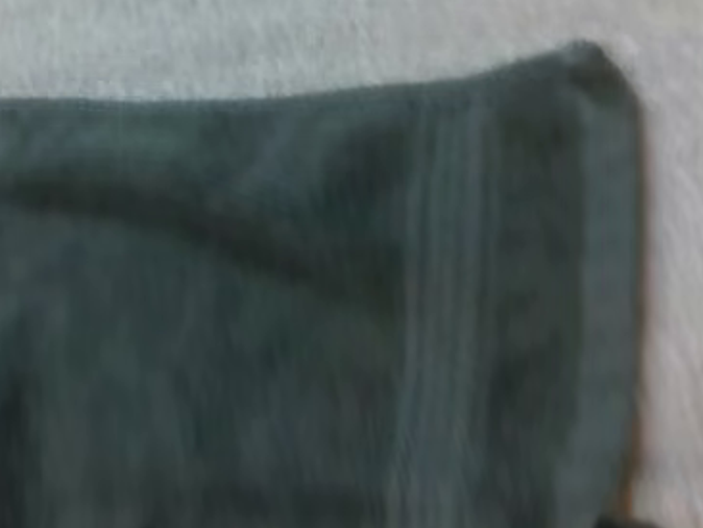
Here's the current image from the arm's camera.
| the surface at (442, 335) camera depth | 388 mm |
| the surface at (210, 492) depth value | 414 mm |
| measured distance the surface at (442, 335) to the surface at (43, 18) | 242 mm |
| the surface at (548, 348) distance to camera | 371 mm |
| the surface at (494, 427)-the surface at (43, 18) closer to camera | The surface at (494, 427) |
